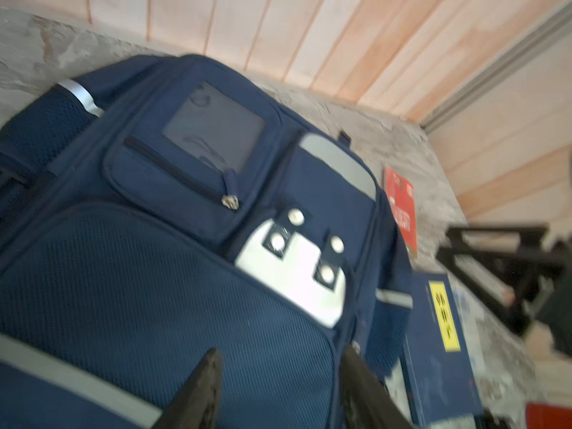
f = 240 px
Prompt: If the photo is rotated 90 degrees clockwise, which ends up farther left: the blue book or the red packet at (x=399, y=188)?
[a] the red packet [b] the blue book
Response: [b]

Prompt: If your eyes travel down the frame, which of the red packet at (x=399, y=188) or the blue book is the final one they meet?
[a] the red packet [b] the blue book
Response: [b]

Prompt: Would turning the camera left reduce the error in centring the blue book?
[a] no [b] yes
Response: [a]

